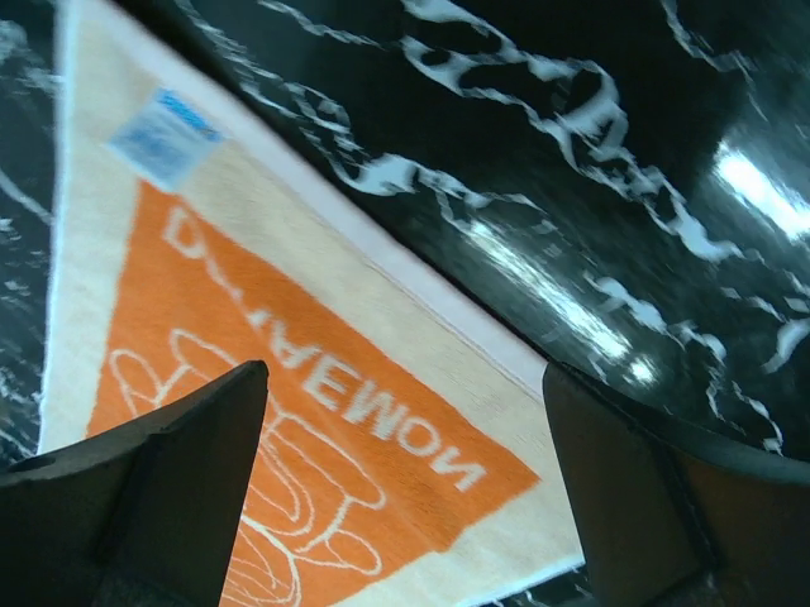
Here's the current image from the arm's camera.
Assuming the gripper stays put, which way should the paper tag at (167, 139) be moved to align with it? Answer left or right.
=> right
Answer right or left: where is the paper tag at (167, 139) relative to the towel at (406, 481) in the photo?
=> left
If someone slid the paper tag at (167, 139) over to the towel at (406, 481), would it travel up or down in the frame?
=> down
